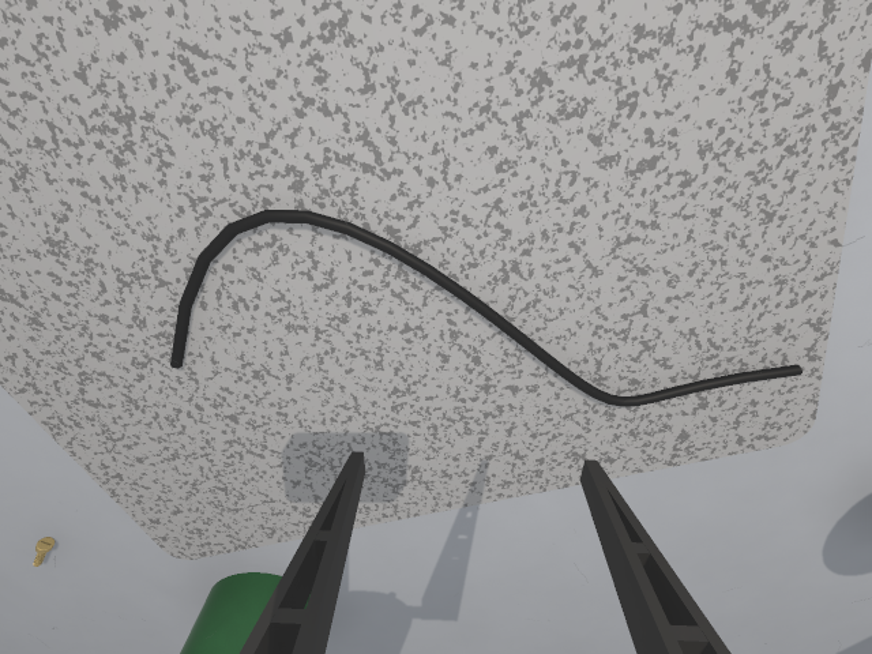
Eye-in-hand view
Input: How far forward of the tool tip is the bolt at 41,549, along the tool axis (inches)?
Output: Along the tool axis, the bolt at 41,549 sits beyond the tool tip by 3.0 in.
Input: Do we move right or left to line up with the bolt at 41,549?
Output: Horizontally, the bolt at 41,549 is offset from the gripper to the left.
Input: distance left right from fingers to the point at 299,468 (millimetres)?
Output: The lateral move that lines the hand up with the point at 299,468 is 97 mm left.
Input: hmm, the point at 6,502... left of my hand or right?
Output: Measured against the claw, the point at 6,502 lies left.
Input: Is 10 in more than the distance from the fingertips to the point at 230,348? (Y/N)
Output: Y
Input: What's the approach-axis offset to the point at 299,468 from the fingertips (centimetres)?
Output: The forward offset of the point at 299,468 from the gripper's fingertips along the tool axis is 8.4 cm.
